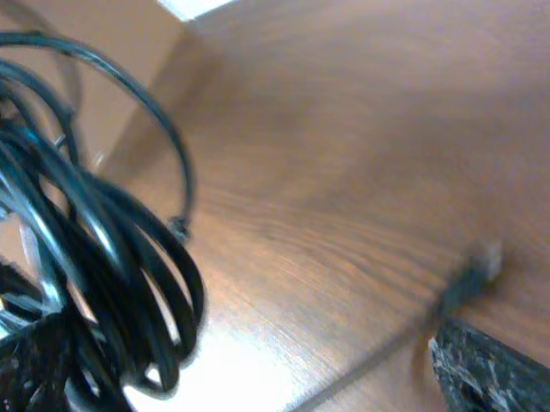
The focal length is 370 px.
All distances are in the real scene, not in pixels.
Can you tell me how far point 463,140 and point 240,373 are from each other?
257 mm

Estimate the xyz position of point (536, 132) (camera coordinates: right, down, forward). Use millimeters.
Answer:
(165, -47, 242)

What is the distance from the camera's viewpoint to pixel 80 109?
82.4cm

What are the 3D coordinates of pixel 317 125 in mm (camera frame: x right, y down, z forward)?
(44, -85, 393)

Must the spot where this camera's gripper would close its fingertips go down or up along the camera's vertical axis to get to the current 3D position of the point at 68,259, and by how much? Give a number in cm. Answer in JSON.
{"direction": "up", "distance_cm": 2.1}

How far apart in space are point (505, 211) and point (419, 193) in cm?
5.8

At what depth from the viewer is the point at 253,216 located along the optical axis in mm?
398

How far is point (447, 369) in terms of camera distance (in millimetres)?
91

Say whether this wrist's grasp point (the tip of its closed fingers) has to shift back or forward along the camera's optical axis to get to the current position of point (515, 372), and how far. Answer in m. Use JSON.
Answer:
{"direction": "back", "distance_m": 0.026}

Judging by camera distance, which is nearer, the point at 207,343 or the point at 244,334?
the point at 244,334

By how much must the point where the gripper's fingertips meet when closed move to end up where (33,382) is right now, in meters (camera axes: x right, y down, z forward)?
(-0.046, 0.003, -0.019)

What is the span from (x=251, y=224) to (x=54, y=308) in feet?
0.992

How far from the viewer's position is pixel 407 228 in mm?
273

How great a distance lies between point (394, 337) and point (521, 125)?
6.35 inches

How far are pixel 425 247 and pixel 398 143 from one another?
0.096 meters

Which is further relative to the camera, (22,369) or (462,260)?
(462,260)

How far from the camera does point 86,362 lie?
95 mm

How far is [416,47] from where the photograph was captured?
0.345 metres

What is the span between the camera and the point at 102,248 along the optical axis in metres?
0.096

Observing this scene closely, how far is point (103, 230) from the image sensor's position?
0.311ft

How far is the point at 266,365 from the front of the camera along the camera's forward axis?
303 mm

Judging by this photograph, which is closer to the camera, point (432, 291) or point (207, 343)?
point (432, 291)

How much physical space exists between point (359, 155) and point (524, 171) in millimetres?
129

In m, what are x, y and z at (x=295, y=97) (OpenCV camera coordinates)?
(0.023, -0.129, 0.444)

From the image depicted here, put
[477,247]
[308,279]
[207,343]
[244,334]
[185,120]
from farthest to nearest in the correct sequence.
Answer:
[185,120]
[207,343]
[244,334]
[308,279]
[477,247]

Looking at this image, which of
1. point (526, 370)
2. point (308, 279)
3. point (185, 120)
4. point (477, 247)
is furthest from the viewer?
point (185, 120)

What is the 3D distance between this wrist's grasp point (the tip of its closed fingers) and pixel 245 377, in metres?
0.243
